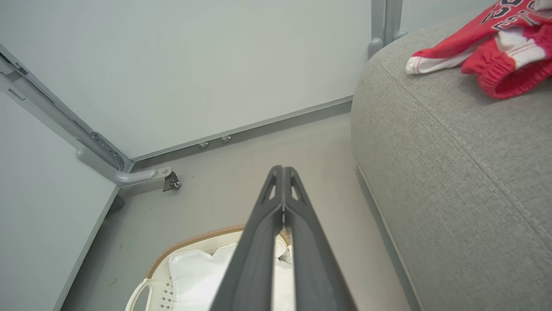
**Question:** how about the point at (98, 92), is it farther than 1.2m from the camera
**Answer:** no

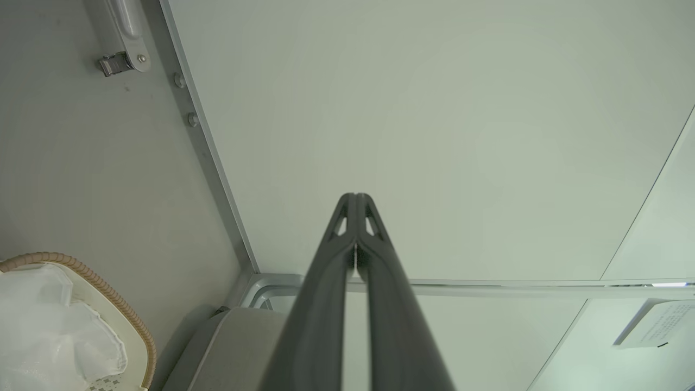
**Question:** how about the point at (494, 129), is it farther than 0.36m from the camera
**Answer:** yes

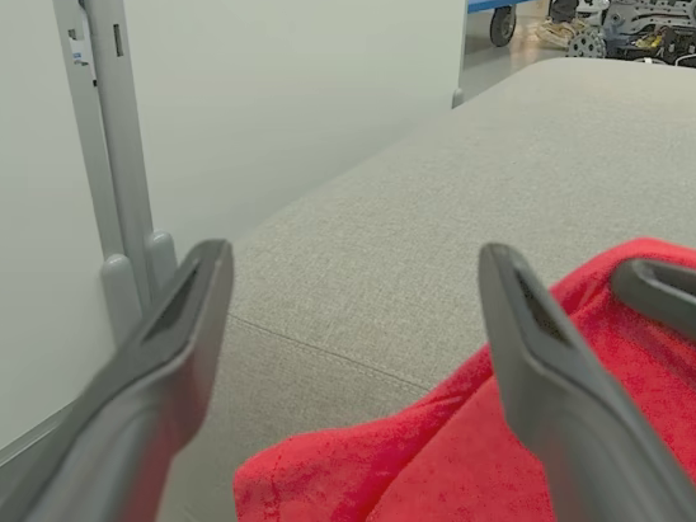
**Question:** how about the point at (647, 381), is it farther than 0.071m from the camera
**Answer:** yes

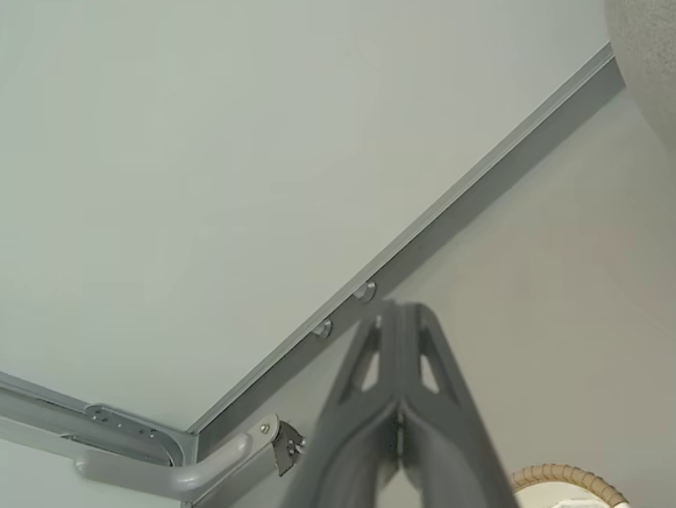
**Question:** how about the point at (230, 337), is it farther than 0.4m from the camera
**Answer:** yes

